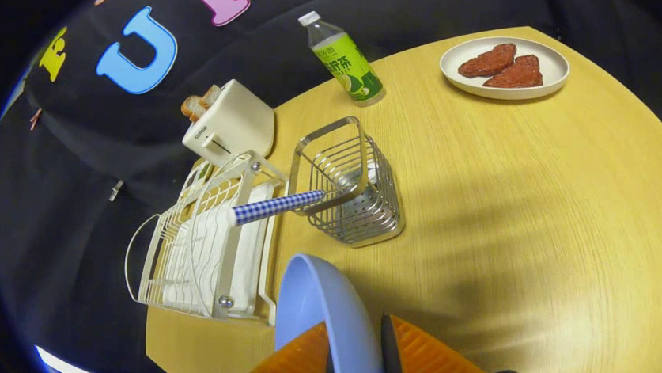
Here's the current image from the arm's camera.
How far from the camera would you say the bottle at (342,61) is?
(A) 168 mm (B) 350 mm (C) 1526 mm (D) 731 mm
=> (B)
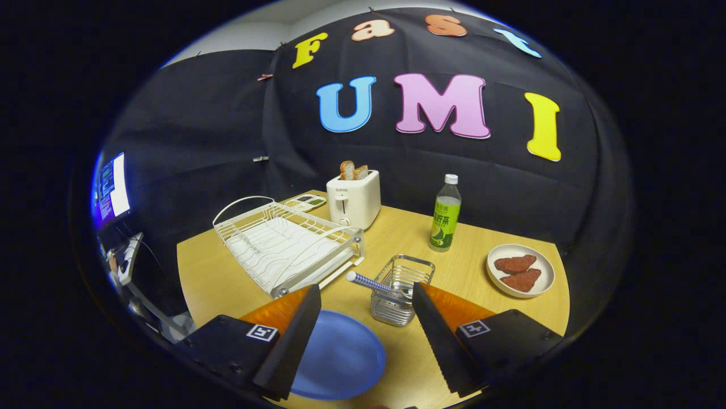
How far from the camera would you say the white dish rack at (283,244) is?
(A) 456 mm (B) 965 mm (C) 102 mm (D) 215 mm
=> (A)
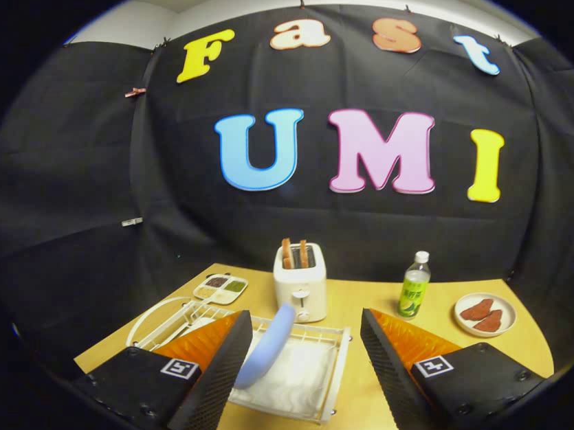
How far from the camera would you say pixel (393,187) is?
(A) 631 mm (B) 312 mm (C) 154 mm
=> (A)
